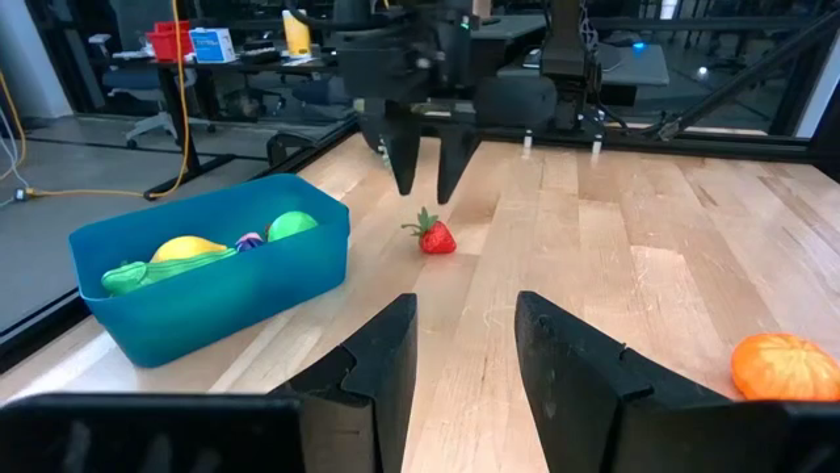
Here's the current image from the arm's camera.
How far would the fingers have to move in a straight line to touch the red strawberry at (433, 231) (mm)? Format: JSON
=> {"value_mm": 296}
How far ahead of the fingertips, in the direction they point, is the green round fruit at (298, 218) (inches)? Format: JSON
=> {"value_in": 10.1}
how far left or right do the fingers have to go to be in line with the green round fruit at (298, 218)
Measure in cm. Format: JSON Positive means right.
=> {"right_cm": -12.0}
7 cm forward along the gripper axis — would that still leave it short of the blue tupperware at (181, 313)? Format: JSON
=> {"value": true}
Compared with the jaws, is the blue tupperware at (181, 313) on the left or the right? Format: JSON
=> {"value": "left"}
